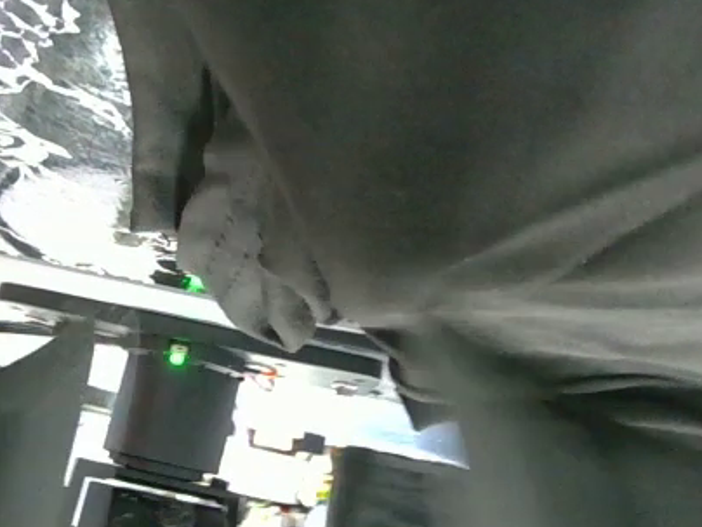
<question>Compared with the spot at pixel <264, 65>, is the spot at pixel <40, 214> closer to the camera? Reply YES or NO.</question>
<answer>NO</answer>
<question>Pick the nearer of the spot at pixel <426, 75> and the spot at pixel <66, 108>.</question>
<answer>the spot at pixel <426, 75></answer>
<question>From where the camera stands, is the spot at pixel <468, 56> or the spot at pixel <47, 37> closer?</question>
<answer>the spot at pixel <468, 56></answer>
<question>does the spot at pixel <266, 79> exceed 7.4 in in distance from the camera
Reply YES or NO.</question>
<answer>NO</answer>
<question>Using depth, how far is the spot at pixel <264, 65> from the spot at pixel <468, 56> in inches?</question>
<answer>about 1.1 in</answer>
